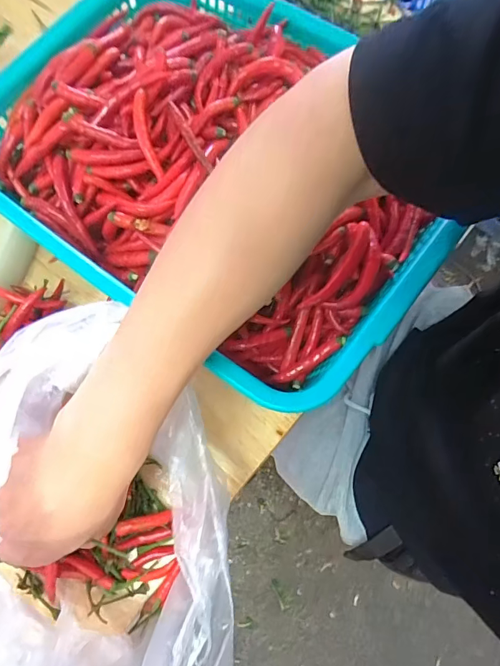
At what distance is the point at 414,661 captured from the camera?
0.918m

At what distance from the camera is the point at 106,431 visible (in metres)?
0.249

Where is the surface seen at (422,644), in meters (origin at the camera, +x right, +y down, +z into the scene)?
(0.391, 0.712, 0.929)

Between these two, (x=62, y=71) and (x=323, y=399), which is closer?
(x=323, y=399)

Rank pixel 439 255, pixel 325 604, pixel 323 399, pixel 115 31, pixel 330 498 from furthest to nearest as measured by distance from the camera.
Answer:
pixel 325 604 > pixel 330 498 > pixel 115 31 > pixel 439 255 > pixel 323 399

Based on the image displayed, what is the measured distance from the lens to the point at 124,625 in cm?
33.0

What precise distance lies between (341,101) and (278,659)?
1124 millimetres

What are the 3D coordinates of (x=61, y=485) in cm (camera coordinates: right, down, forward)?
(-11.9, 9.7, 25.6)

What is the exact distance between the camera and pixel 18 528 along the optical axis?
0.872 ft

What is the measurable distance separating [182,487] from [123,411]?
64 millimetres

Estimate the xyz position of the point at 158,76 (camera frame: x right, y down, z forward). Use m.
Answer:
(-0.072, -0.193, 0.354)

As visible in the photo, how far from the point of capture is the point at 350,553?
54.6cm

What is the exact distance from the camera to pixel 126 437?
0.820 ft

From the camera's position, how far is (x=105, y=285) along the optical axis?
0.320m

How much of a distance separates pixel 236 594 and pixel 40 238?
0.968 m

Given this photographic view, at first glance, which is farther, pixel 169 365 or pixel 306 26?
pixel 306 26

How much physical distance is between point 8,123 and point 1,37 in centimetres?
28.0

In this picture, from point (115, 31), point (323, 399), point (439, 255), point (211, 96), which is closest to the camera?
point (323, 399)

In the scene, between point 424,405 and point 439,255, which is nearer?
point 439,255

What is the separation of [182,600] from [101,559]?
4.14 inches

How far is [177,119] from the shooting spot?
0.363 m

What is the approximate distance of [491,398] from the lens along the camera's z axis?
1.092 feet

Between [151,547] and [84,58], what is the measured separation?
430mm
